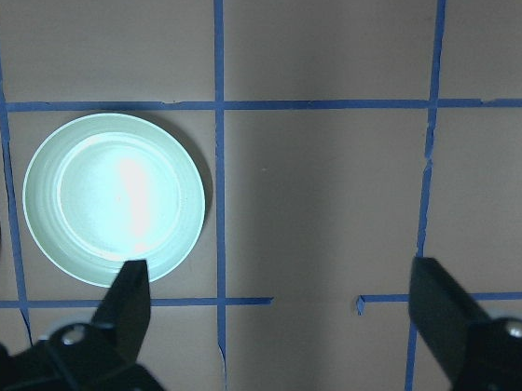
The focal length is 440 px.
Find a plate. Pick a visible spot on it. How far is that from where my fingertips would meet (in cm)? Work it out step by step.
Where the fingertips would meet: pixel (278, 271), depth ≈ 15.9 cm
Plate: pixel (114, 195), depth ≈ 49.7 cm
Ahead = object depth − fingertip depth = 49.7 − 15.9 = 33.8 cm
Right of the fingertips ≈ -16.3 cm
Down from the fingertips ≈ -0.5 cm
Total distance = √(ahead² + right² + down²) = √(33.8² + (-16.3)² + (-0.5)²) = 37.5 cm
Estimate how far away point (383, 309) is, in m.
0.541
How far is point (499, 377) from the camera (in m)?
0.083
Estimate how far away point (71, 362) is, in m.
0.092
